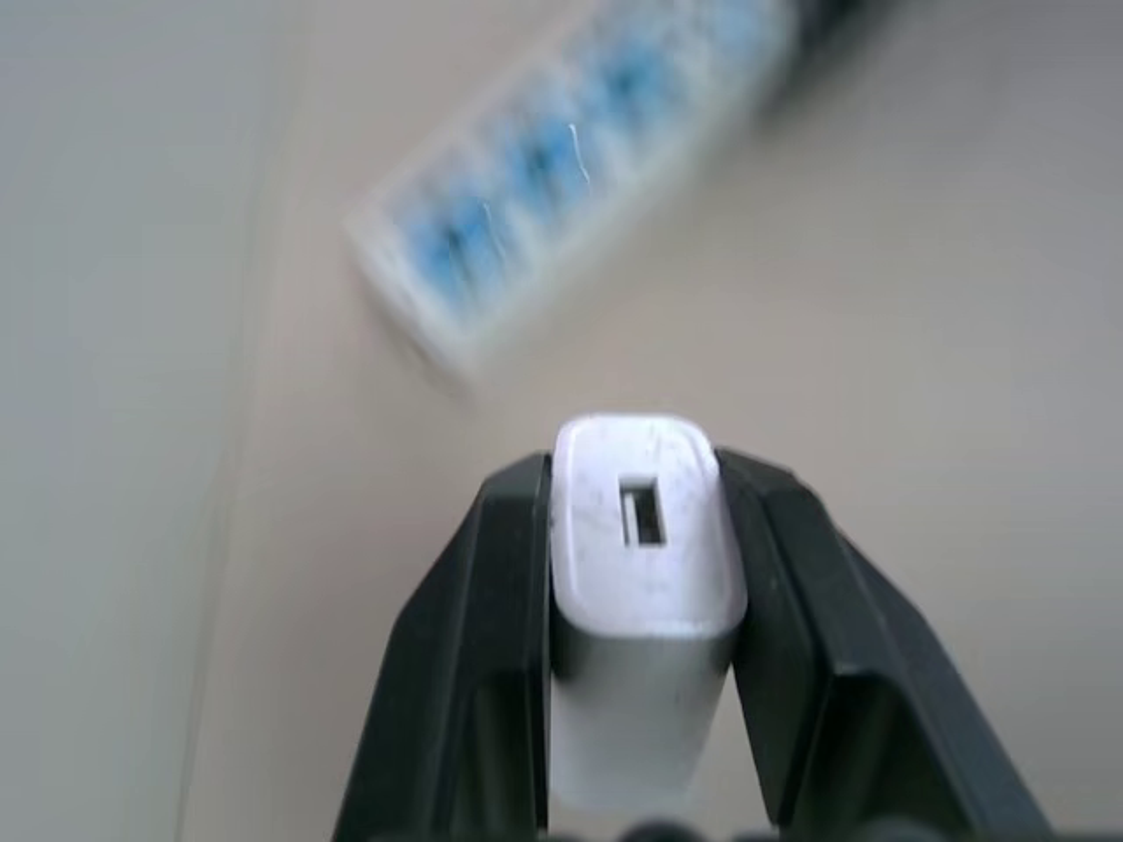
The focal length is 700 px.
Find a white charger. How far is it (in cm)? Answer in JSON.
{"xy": [644, 560], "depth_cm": 8.0}
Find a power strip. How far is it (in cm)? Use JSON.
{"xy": [513, 202], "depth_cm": 24.4}
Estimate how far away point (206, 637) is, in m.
0.243
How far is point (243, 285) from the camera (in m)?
0.270
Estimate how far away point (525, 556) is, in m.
0.071
